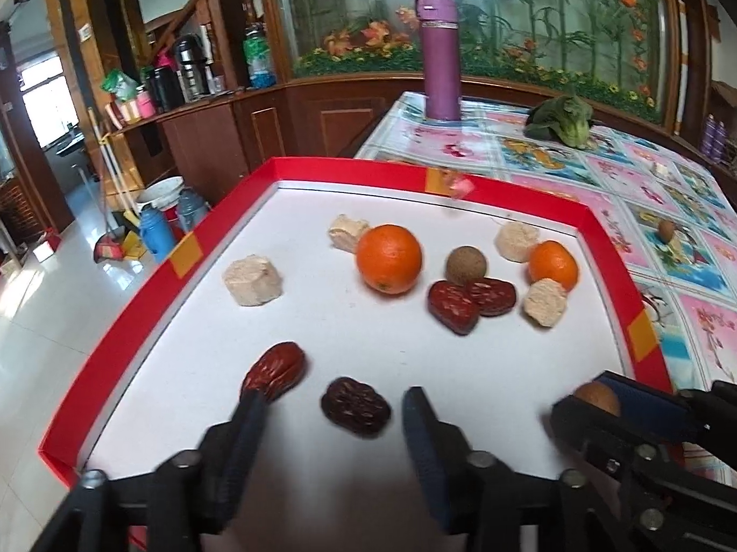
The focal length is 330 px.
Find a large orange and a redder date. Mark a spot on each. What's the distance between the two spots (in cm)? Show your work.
Large orange: at (389, 258), depth ≈ 14.8 cm
Redder date: at (276, 371), depth ≈ 12.8 cm
Gap across the image ≈ 6.8 cm
Depth gap = 14.8 - 12.8 = 2.0 cm
Distance = √(gap across the image² + depth gap²) = √(6.8² + 2.0²) = 7.1 cm
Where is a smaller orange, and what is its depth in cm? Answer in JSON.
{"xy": [553, 264], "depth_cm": 14.7}
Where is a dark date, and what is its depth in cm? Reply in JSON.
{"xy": [355, 407], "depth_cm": 11.5}
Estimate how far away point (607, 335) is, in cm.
14.1
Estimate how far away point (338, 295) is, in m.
0.173
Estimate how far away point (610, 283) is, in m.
0.154
